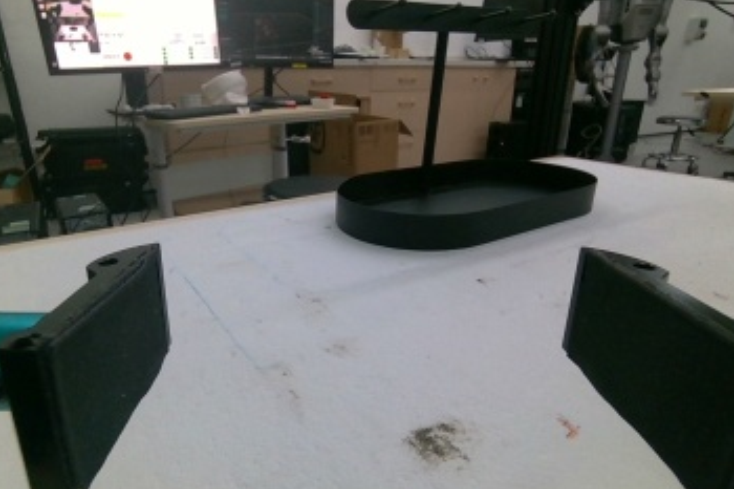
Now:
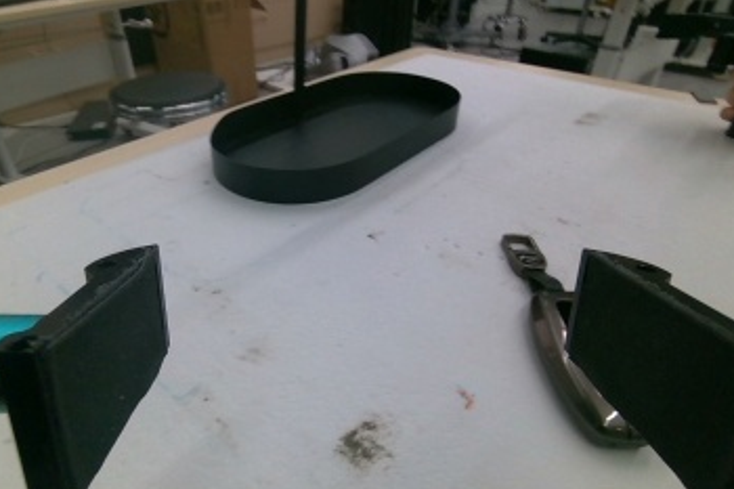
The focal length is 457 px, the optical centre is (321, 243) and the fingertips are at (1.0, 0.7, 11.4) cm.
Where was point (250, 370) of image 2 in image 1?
[332, 360]
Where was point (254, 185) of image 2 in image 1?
[370, 228]
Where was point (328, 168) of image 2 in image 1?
[443, 217]
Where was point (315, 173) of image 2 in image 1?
[430, 220]
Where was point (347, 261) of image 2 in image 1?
[450, 296]
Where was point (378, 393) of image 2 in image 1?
[463, 403]
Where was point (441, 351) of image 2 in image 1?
[543, 381]
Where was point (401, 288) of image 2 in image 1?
[506, 324]
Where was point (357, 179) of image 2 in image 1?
[473, 236]
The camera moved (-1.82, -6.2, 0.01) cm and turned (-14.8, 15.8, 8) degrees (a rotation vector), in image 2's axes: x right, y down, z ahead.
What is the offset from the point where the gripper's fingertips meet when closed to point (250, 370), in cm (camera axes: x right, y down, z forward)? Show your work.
Same point in image 1: (332, 360)
Lens distortion: small
Corrected for the turn = (332, 360) rotated by (14.8, -15.8, -8) degrees = (213, 247)
Shift in y = 247 - 370 = -123 px
Pixels from centre = 247 - 243 = 4 px
Depth = (focal length × move down - pixels from centre × move ahead) / shift = (457 × (-6.2) - 4 × 0.01) / (-123) = (-2833.4 - 0.04) / (-123) = -2833.44 / (-123) = 23.0 cm
Right of the camera = (x - centre x) × depth / focal length = (250 - 321) × 23.0 / 457 = -3.6 cm
Down from the camera = (y - centre y) × depth / focal length = (370 - 243) × 23.0 / 457 = 6.4 cm
From the fingertips = (right, down, depth) - fingertips = (-3.6, 6.4, 23.0) - (1.0, 0.7, 11.4) = (-4.6, 5.7, 11.6) cm
Is that point where the fingertips would close? no
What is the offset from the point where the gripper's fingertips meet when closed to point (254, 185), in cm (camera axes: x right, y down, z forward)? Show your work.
Same point in image 1: (370, 228)
Lens distortion: small
Corrected for the turn = (370, 228) rotated by (14.8, -15.8, -8) degrees = (231, 107)
Shift in y = 107 - 185 = -78 px
Pixels from centre = 107 - 243 = -136 px
Depth = (focal length × move down - pixels from centre × move ahead) / shift = (457 × (-6.2) - (-136) × 0.01) / (-78) = (-2833.4 - (-1.36)) / (-78) = -2832.04 / (-78) = 36.3 cm
Right of the camera = (x - centre x) × depth / focal length = (254 - 321) × 36.3 / 457 = -5.3 cm
Down from the camera = (y - centre y) × depth / focal length = (185 - 243) × 36.3 / 457 = -4.6 cm
From the fingertips = (right, down, depth) - fingertips = (-5.3, -4.6, 36.3) - (1.0, 0.7, 11.4) = (-6.3, -5.3, 24.9) cm
Is that point where the fingertips would close? no
